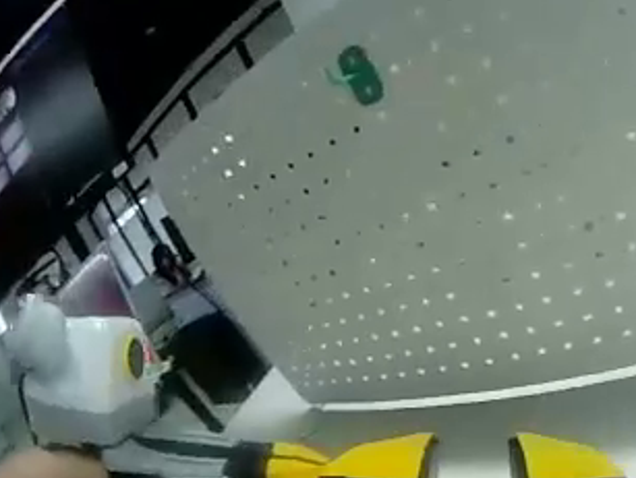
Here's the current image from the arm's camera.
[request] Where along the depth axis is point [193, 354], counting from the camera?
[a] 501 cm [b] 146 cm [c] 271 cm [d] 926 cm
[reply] c
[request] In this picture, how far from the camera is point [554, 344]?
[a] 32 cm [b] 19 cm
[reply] a
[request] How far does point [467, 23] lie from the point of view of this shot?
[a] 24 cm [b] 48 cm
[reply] a
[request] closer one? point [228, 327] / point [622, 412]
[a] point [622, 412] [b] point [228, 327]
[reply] a
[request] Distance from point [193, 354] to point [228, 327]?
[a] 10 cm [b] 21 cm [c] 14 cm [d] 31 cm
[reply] d
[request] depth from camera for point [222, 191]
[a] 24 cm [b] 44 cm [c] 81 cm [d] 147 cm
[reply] b
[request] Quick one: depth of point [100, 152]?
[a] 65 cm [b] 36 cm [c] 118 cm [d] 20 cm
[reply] a
